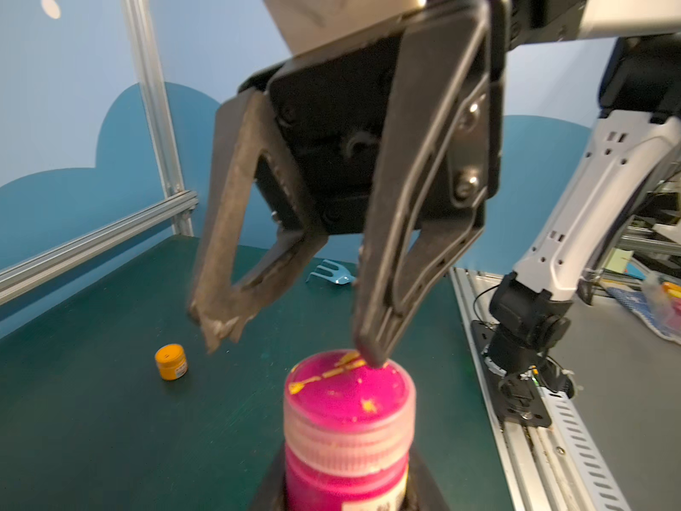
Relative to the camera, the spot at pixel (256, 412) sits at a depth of 34 cm.
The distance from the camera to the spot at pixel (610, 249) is 34 cm.
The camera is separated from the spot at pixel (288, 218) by 13 cm.
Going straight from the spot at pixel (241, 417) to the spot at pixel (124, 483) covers 12 cm.
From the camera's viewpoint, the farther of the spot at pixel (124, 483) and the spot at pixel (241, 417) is the spot at pixel (241, 417).
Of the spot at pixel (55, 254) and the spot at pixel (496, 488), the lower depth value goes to the spot at pixel (496, 488).
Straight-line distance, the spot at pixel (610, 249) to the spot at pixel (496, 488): 29 cm.
